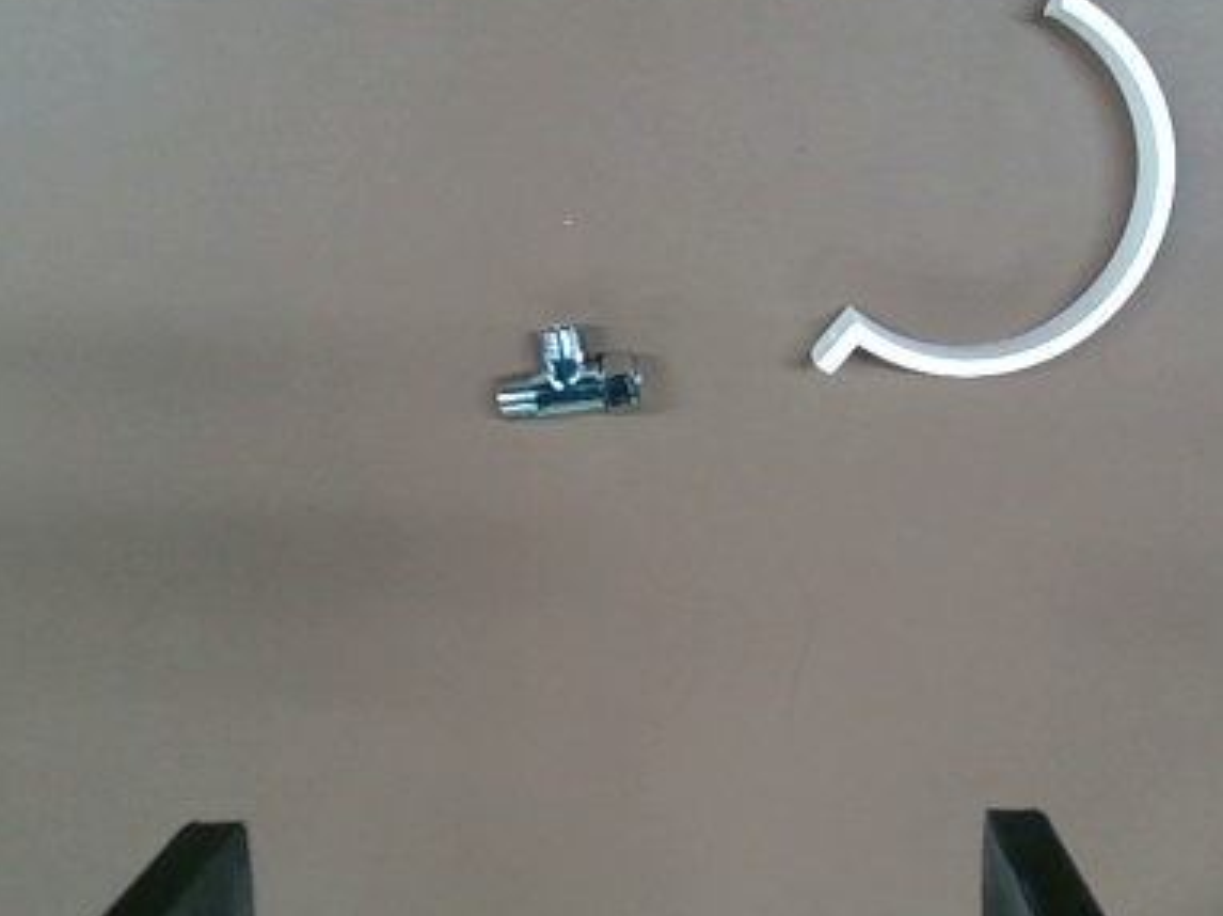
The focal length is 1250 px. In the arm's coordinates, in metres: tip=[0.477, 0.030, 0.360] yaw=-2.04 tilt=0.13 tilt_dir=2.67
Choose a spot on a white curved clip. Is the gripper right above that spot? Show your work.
White curved clip: at (1086, 315)
Spot straight below the gripper: (676, 337)
Gap right in the image ≈ 0.167 m
Gap up in the image ≈ 0.009 m
Image right, in the arm's axes = (cos(yaw), sin(yaw)) = (cos(-2.04), sin(-2.04)) = (-0.452, -0.892)
Image up, in the arm's axes = (-sin(yaw), cos(yaw)) = (0.892, -0.452)
Move = gap right · image right + gap up · image up = 0.167 · (-0.452, -0.892) + 0.009 · (0.892, -0.452) = (-0.067, -0.153) m
Goal = tip + move = (0.477, 0.030) + (-0.067, -0.153) = (0.410, -0.123) m
Distance to move = √((-0.067)² + (-0.153)²) = 0.167 m
Lined up (within 0.02 m)? 0.167 ≥ 0.02, so no
